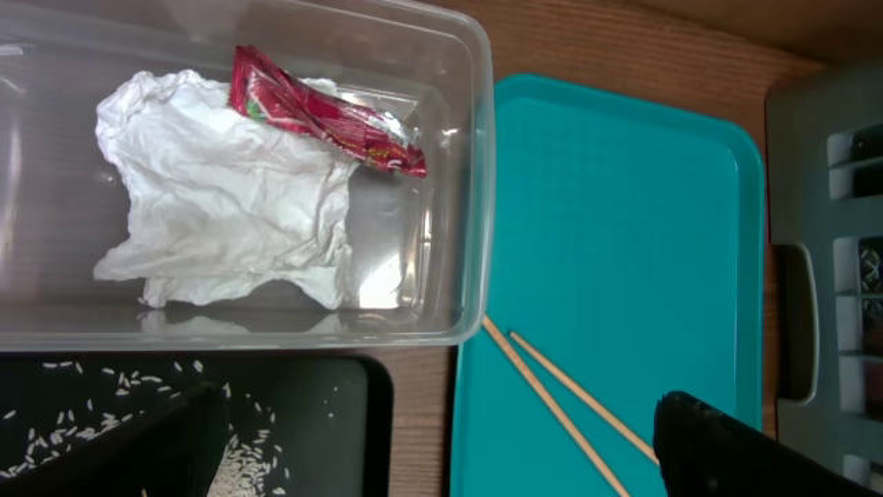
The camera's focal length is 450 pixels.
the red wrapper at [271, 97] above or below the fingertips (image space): above
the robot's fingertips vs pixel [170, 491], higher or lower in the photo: higher
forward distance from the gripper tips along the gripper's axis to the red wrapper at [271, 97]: 22.5 centimetres
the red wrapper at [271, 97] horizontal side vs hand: left
